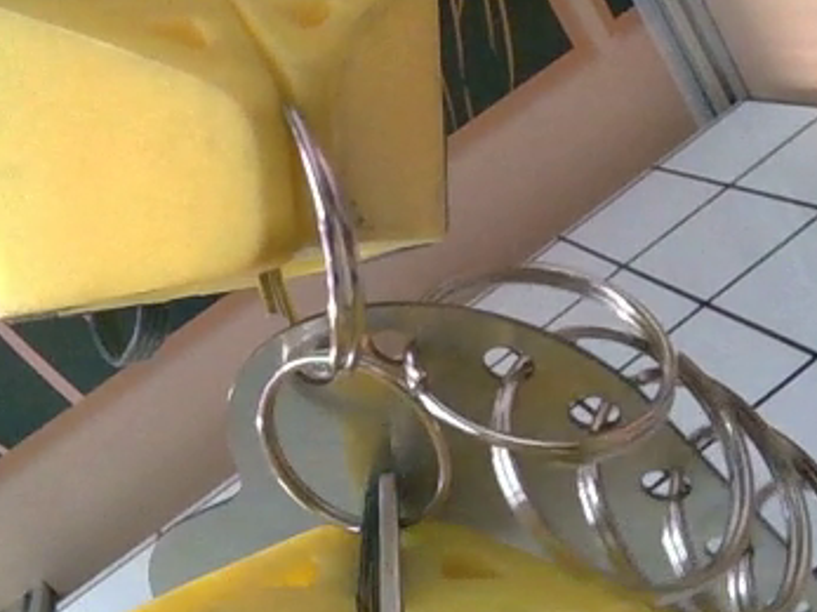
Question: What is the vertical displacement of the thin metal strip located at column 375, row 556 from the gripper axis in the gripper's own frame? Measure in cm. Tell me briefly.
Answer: A correction of 1.2 cm up.

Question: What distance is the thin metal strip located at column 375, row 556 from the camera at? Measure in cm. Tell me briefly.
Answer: Estimated at 8.0 cm.

